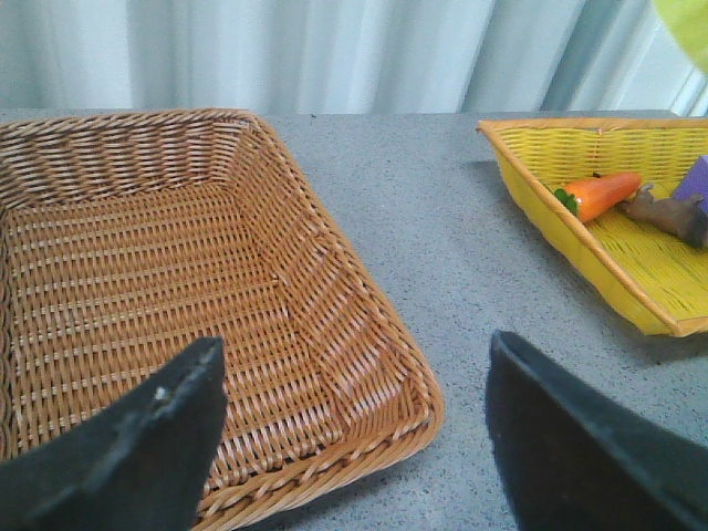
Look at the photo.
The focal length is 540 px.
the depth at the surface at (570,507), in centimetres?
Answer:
It's about 7.8 cm away.
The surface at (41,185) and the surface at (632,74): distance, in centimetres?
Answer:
My estimate is 74.3 cm.
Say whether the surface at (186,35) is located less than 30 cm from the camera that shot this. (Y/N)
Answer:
N
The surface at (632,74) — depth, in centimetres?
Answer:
Roughly 77.0 cm.
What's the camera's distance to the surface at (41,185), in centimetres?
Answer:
About 42.2 cm from the camera.
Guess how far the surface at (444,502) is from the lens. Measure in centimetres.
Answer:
Depth: 31.6 cm.
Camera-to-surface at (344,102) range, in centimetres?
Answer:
The camera is 70.2 cm from the surface at (344,102).
